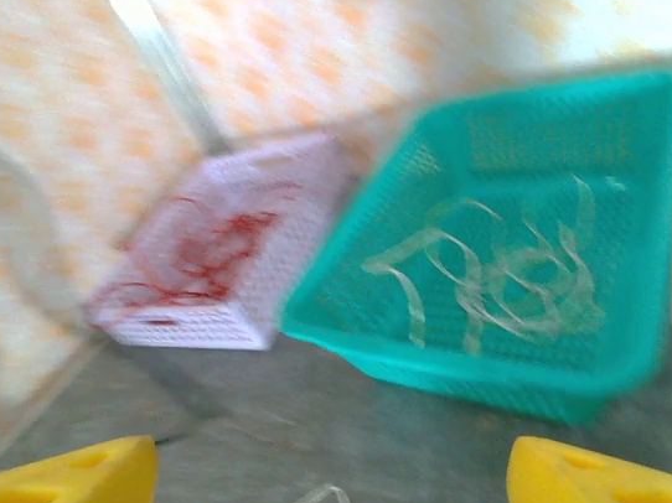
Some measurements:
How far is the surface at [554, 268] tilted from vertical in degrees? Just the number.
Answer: 88
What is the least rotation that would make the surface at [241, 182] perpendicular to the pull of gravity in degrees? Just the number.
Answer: 87
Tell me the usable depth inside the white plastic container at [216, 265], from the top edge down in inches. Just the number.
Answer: 3.0
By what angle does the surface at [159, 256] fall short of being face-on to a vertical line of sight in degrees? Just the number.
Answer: 83
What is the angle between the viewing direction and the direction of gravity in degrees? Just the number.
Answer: 56
